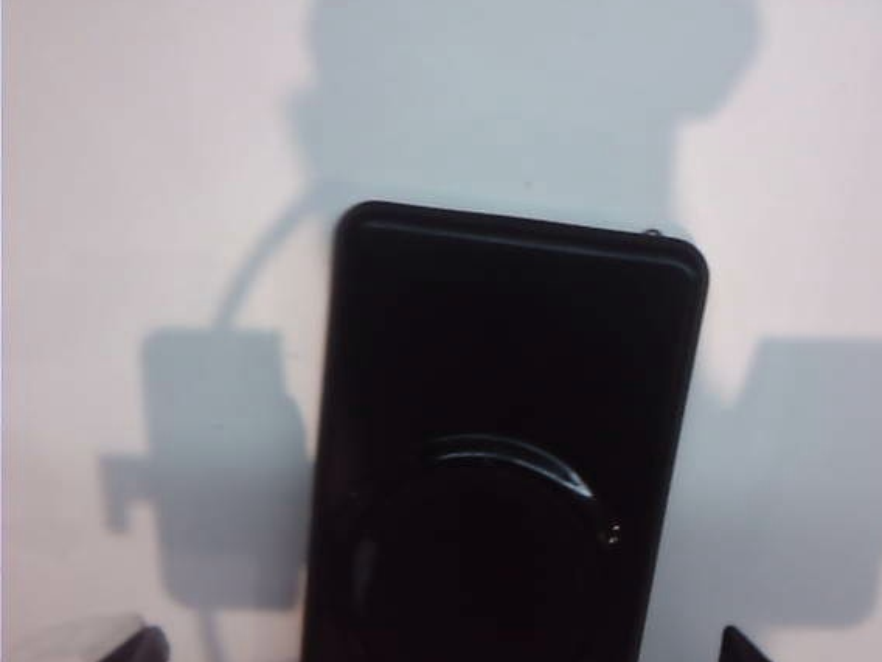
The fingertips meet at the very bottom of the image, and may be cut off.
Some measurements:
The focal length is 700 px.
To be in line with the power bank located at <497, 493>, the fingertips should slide 0.7 cm right.
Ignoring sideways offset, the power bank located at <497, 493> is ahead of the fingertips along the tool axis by 4.0 cm.
